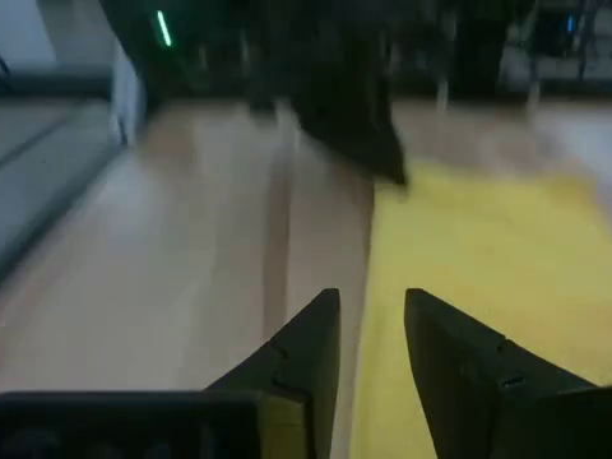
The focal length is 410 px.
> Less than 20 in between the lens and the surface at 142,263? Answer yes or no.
yes
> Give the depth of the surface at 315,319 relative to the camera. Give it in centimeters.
8.3 cm
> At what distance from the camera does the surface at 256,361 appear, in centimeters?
6.7 cm
